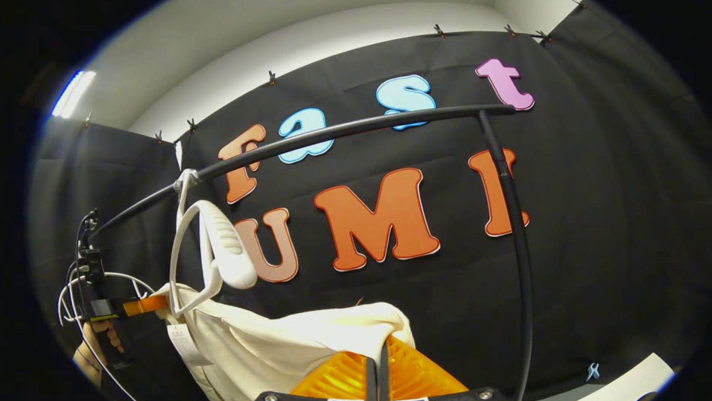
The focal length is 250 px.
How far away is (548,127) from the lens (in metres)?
0.646

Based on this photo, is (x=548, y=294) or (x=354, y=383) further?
(x=548, y=294)

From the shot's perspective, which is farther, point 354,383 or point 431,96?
point 431,96

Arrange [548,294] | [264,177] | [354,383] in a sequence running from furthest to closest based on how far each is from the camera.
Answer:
[264,177]
[548,294]
[354,383]

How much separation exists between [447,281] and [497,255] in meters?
0.190

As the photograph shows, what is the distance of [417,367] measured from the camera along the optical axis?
0.083 metres

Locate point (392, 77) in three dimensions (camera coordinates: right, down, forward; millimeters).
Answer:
(130, -546, 812)

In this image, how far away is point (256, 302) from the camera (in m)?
0.848

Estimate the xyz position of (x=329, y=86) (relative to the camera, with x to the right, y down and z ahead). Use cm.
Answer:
(-11.6, -53.3, 88.2)

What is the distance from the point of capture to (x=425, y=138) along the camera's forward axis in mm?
746

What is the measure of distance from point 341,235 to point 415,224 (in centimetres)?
24.1

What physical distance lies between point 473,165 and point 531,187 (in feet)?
0.744

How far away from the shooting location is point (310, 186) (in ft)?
2.730

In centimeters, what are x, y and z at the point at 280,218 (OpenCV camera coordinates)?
(-27.7, 6.7, 84.3)

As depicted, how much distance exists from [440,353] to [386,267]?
0.431 meters

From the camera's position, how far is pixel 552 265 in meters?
0.589

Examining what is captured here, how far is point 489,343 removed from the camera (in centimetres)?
60.8

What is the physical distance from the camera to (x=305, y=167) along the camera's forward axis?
33.31 inches

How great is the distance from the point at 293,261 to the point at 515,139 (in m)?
0.940

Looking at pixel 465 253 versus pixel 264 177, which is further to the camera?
pixel 264 177

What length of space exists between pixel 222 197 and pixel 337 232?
0.584 meters

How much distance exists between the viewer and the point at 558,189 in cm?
61.6

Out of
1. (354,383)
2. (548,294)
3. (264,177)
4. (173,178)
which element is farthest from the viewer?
(173,178)
